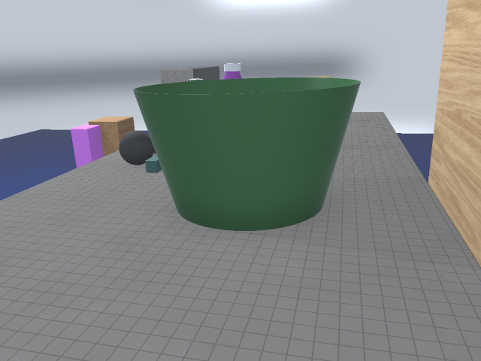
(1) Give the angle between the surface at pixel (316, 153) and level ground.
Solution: 76°
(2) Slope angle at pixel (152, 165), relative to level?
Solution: 89°
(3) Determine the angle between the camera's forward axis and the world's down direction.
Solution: 73°
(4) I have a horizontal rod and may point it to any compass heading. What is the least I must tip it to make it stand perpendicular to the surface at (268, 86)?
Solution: 14°
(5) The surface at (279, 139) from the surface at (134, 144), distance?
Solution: 0.349 metres
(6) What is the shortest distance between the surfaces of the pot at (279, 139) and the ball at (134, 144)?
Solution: 0.139 metres
